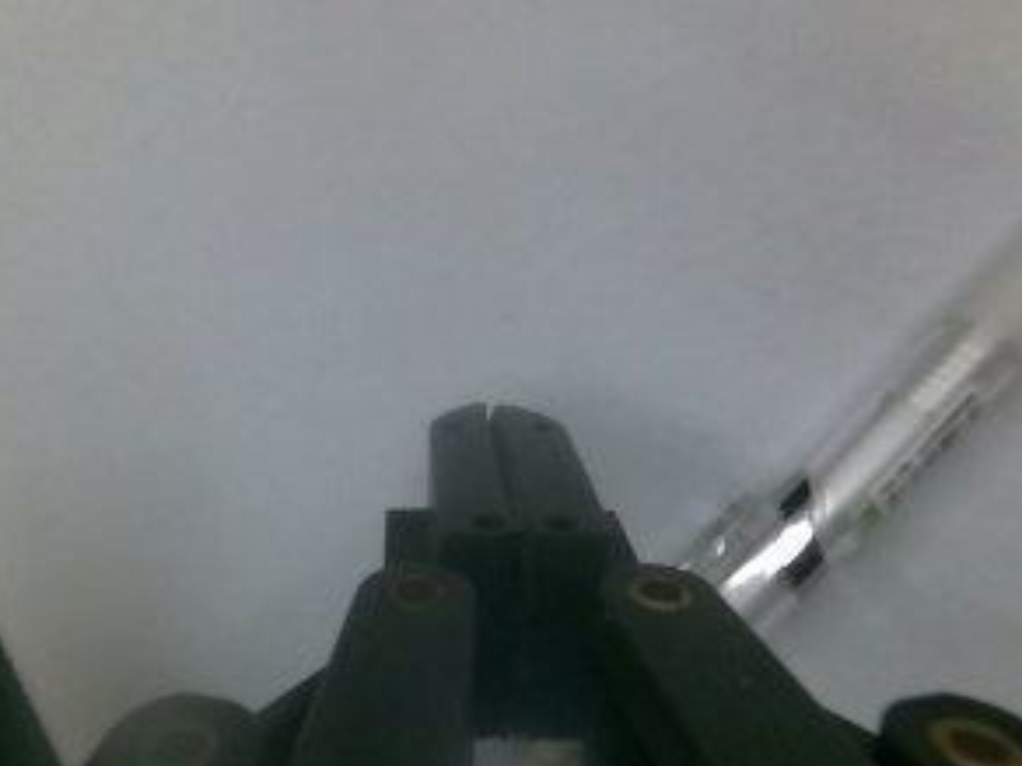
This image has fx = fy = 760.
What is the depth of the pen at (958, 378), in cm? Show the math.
Physical size ≈ 1.2 cm
Endpoints: (926, 344), (986, 408)
Size in pixels = √((986 − 926)² + (408 − 344)²) = 88 px
Depth = focal length × physical size ÷ size in pixels = 760 × 1.2 ÷ 88 = 10.4 cm
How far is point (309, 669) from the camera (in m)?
0.12
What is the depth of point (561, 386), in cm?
12.4
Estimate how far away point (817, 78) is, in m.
0.13
